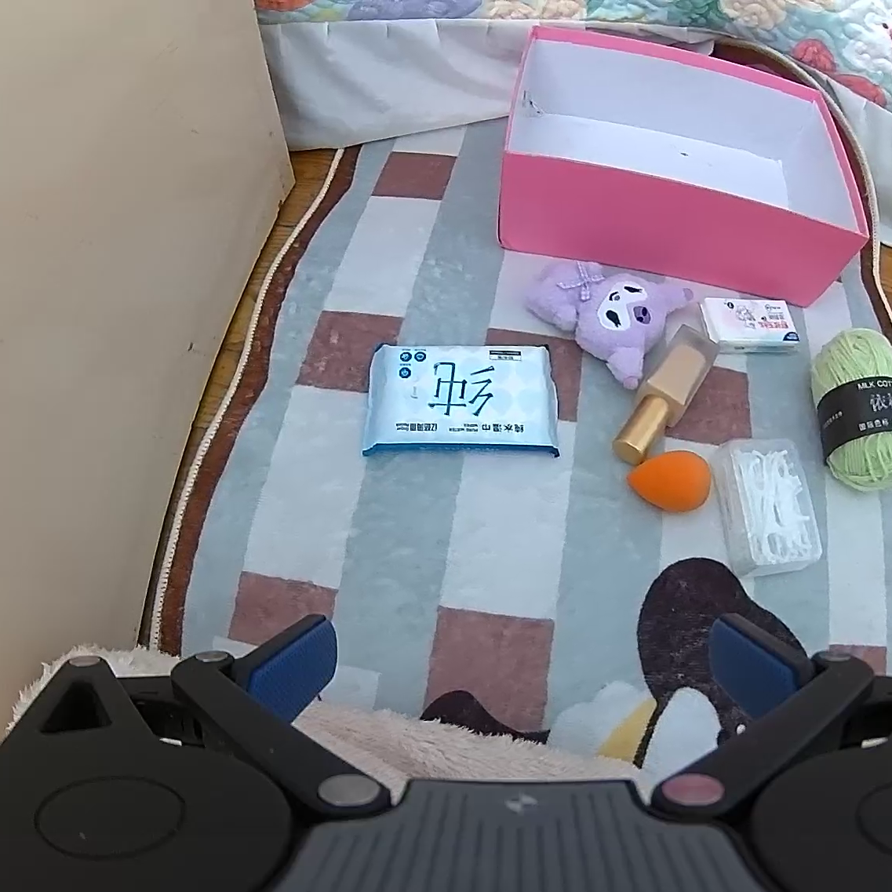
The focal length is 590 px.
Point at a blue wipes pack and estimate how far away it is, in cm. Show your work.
Location: (461, 399)
Edge pixels: (367, 400), (557, 402)
Size in pixels = sqrt((557 - 367)^2 + (402 - 400)^2) = 190 px
True size: about 11.7 cm
Distance from the camera = focal length * true size / size in pixels = 590 * 11.7 / 190 = 36.3 cm
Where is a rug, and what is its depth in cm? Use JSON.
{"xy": [385, 550], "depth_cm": 32.2}
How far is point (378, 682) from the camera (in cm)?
29.6
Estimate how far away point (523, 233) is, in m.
0.375
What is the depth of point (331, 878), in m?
0.046
